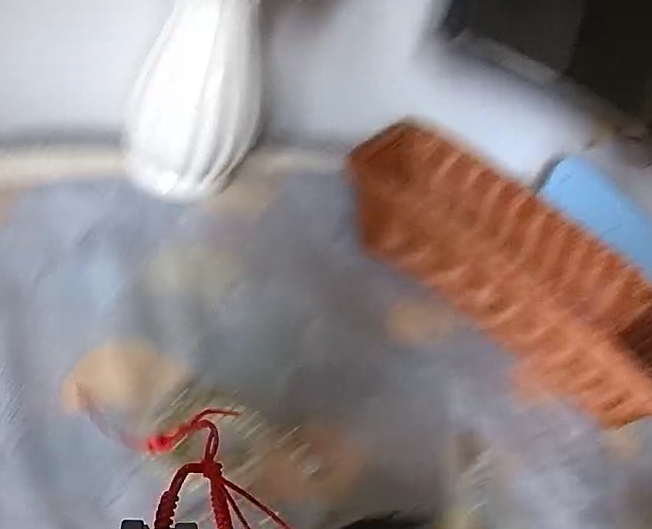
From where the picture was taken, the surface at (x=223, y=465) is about 0.216 meters away.
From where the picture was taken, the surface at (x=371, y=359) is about 0.309 meters away.
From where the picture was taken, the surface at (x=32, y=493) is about 0.172 meters away.
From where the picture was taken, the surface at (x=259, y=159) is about 0.441 meters away.
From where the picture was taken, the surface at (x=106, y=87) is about 0.386 meters away.
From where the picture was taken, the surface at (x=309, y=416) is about 0.258 meters away.
